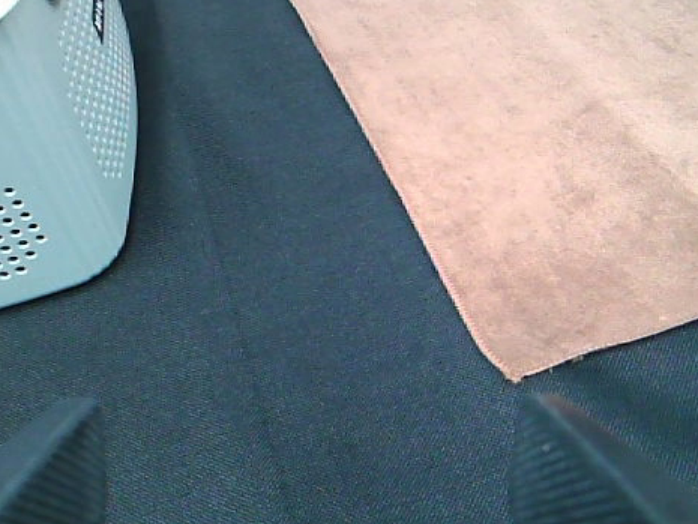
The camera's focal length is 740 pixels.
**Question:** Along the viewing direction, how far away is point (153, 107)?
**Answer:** 555 mm

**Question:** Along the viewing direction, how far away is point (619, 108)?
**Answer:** 510 mm

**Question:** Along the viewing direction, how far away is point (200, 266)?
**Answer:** 451 mm

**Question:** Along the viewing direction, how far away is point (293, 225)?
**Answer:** 467 mm

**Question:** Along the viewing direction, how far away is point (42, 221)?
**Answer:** 395 mm

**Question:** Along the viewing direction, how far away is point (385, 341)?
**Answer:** 407 mm

